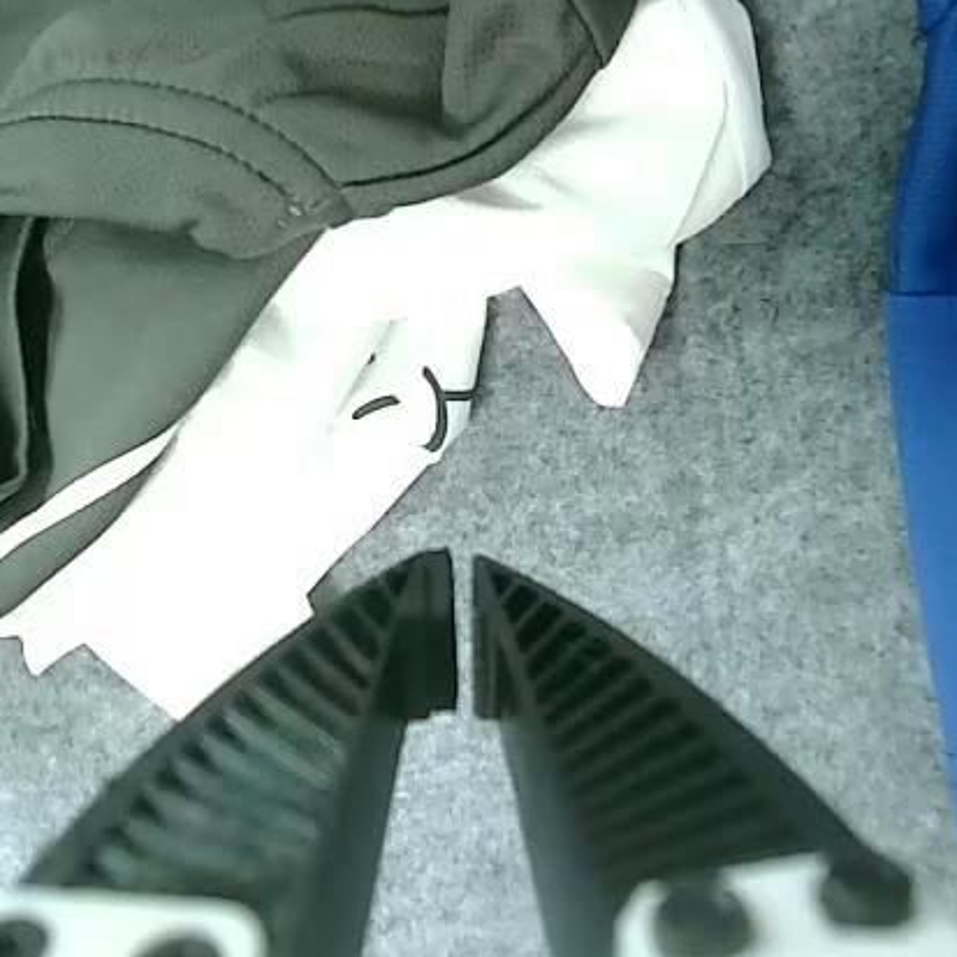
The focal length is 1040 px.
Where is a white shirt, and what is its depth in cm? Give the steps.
Location: (448, 330)
Opposite edges: (107, 663), (754, 56)
Apparent span = sqrt((754 - 107)^2 + (663 - 56)^2) = 887 px
Physical span: about 18.1 cm
Distance = focal length * physical span / apparent span = 1040 * 18.1 / 887 = 21.2 cm
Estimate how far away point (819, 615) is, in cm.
20.9
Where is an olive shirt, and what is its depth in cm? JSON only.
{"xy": [128, 103], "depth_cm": 17.1}
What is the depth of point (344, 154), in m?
0.166
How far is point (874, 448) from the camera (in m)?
0.204
